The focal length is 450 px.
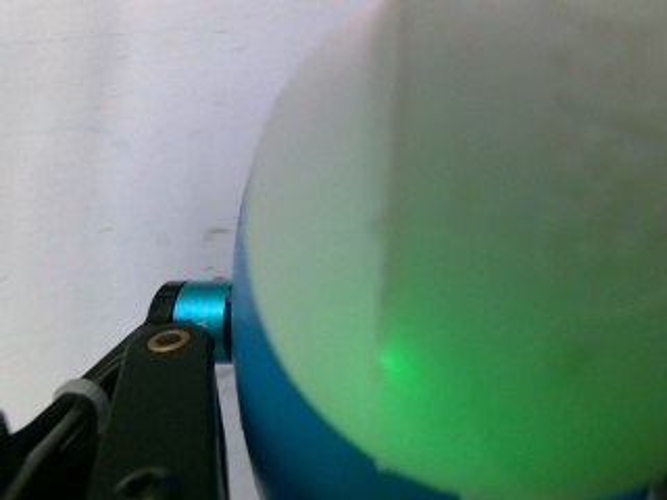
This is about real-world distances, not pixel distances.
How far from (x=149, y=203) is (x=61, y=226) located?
5.8 centimetres

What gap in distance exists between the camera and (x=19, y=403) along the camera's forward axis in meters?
0.284

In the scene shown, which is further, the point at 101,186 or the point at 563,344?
the point at 101,186

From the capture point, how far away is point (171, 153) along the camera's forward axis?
31.8cm

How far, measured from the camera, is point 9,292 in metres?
0.303

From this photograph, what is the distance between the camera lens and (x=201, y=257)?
29.7 cm

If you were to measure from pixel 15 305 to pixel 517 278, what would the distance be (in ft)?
1.083

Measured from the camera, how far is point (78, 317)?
29.4 cm

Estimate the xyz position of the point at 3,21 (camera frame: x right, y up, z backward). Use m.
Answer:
(-0.247, 0.172, -0.360)

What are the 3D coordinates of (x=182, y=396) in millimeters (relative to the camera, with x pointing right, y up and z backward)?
(-23, -22, -70)

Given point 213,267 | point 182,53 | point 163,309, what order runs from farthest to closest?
point 182,53, point 213,267, point 163,309

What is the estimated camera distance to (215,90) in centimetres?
32.8

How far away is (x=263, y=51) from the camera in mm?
334

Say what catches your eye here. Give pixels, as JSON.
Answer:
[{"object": "white cap", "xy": [559, 240]}]

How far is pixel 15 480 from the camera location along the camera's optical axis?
0.212ft

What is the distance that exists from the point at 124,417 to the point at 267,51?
31.6cm

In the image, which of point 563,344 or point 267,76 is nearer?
point 563,344

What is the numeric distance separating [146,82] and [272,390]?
1.060ft
